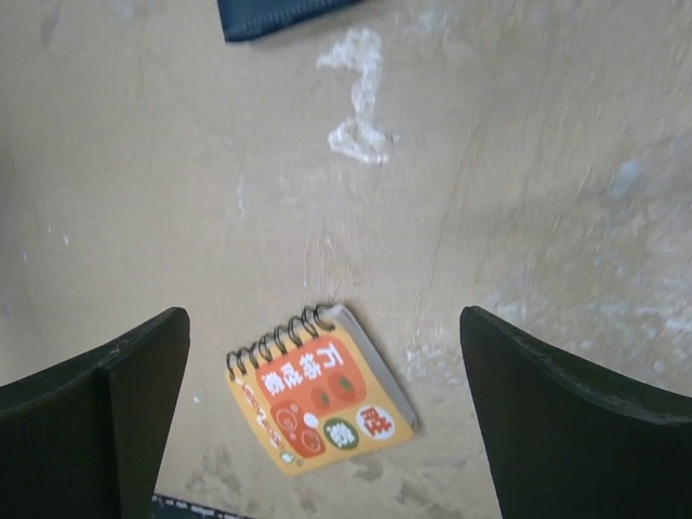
Give the depth of pixel (320, 61) relative to the camera. In centimeters, please.

22.5 cm

Give the depth of pixel (24, 329) relative to the camera. In centimeters, please.

43.3 cm

Give the depth of pixel (451, 43) relative to the camera. In centimeters, please.

19.7 cm

Give the depth of pixel (594, 149) relative to the camera. In centimeters, please.

18.3 cm

Give the depth of pixel (200, 333) relative to the camera. In centimeters, please.

31.6 cm

Give the depth of pixel (136, 412) relative to the camera. In centimeters, please.

10.5 cm

Does pixel (449, 410) lie beyond 10 cm of the camera?

Yes

Report the point-to-point distance between pixel (594, 149) and pixel (24, 329). In centimeters, please.

48.6 cm

